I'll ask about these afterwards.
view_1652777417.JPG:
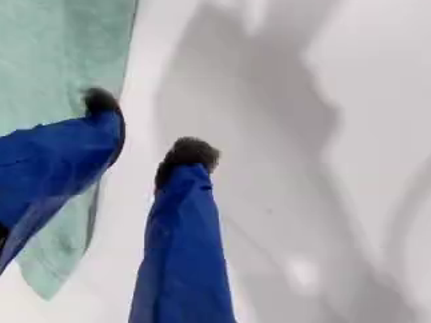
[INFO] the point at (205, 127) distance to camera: 23.8 centimeters
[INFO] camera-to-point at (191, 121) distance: 24.0 centimeters
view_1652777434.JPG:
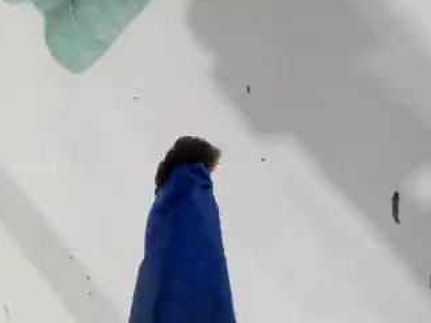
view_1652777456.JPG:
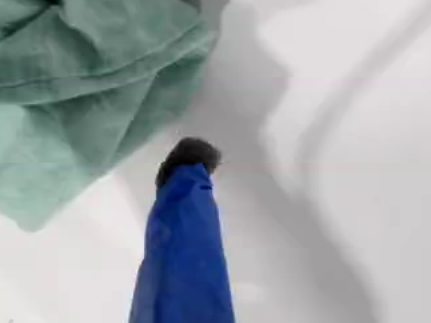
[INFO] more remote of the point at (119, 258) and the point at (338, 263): the point at (119, 258)
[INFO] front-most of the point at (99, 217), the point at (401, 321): the point at (401, 321)
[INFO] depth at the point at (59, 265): 24.9 centimeters
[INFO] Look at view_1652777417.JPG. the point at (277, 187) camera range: 23.2 centimeters
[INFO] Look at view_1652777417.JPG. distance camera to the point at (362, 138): 21.2 centimeters
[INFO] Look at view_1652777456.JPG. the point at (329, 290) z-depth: 19.5 centimeters
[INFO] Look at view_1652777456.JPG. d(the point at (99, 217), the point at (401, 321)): 10.5 centimeters
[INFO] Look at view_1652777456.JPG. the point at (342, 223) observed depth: 18.1 centimeters
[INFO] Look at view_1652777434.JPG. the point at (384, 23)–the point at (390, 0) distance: 0.6 centimeters
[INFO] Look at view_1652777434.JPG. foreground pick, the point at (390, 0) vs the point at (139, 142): the point at (390, 0)
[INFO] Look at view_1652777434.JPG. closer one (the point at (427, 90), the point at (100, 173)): the point at (427, 90)
